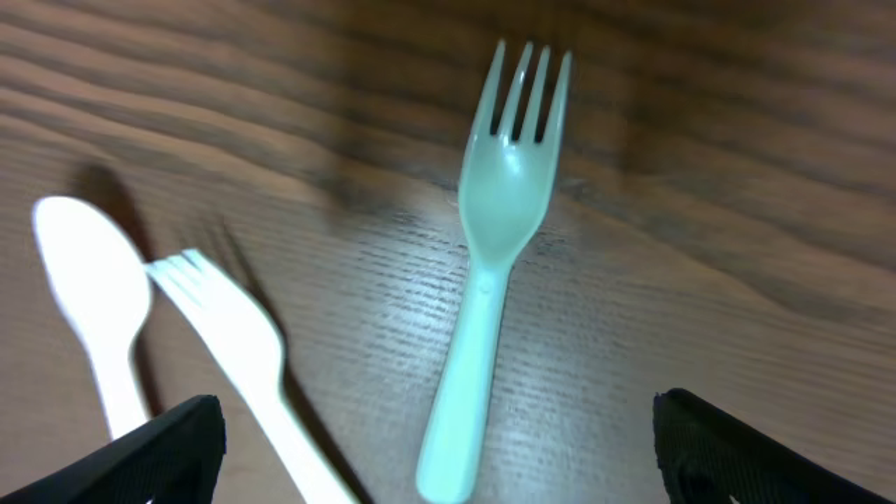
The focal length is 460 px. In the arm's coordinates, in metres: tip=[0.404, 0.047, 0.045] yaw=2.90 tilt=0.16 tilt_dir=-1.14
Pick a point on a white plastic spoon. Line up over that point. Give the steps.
White plastic spoon: pixel (88, 251)
Going straight down, the gripper lands at: (465, 305)
Error right in the image ≈ -0.129 m
Error up in the image ≈ 0.011 m
Image right, in the arm's axes = (cos(yaw), sin(yaw)) = (cos(2.90), sin(2.90)) = (-0.971, 0.239)
Image up, in the arm's axes = (-sin(yaw), cos(yaw)) = (-0.239, -0.971)
Move = error right × image right + error up × image up = -0.129 × (-0.971, 0.239) + 0.011 × (-0.239, -0.971) = (0.123, -0.042) m
New position = tip + move = (0.404, 0.047) + (0.123, -0.042) = (0.527, 0.005) m
Distance to move = √(0.123² + (-0.042)²) = 0.130 m
Lined up before moving (within 0.02 m)? 0.130 ≥ 0.02, so no
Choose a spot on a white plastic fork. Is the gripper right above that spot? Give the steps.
White plastic fork: pixel (228, 317)
Going straight down, the gripper lands at: (465, 305)
Error right in the image ≈ -0.083 m
Error up in the image ≈ -0.011 m
Image right, in the arm's axes = (cos(yaw), sin(yaw)) = (cos(2.90), sin(2.90)) = (-0.971, 0.239)
Image up, in the arm's axes = (-sin(yaw), cos(yaw)) = (-0.239, -0.971)
Move = error right × image right + error up × image up = -0.083 × (-0.971, 0.239) + (-0.011) × (-0.239, -0.971) = (0.083, -0.009) m
New position = tip + move = (0.404, 0.047) + (0.083, -0.009) = (0.487, 0.038) m
Distance to move = √(0.083² + (-0.009)²) = 0.083 m
Lined up (within 0.02 m)? 0.083 ≥ 0.02, so no
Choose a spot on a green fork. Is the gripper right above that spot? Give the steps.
Green fork: pixel (508, 170)
Going straight down, the gripper lands at: (465, 305)
Error right in the image ≈ 0.012 m
Error up in the image ≈ 0.043 m
Image right, in the arm's axes = (cos(yaw), sin(yaw)) = (cos(2.90), sin(2.90)) = (-0.971, 0.239)
Image up, in the arm's axes = (-sin(yaw), cos(yaw)) = (-0.239, -0.971)
Move = error right × image right + error up × image up = 0.012 × (-0.971, 0.239) + 0.043 × (-0.239, -0.971) = (-0.022, -0.039) m
New position = tip + move = (0.404, 0.047) + (-0.022, -0.039) = (0.382, 0.008) m
Distance to move = √((-0.022)² + (-0.039)²) = 0.045 m
Lined up (within 0.02 m)? 0.045 ≥ 0.02, so no
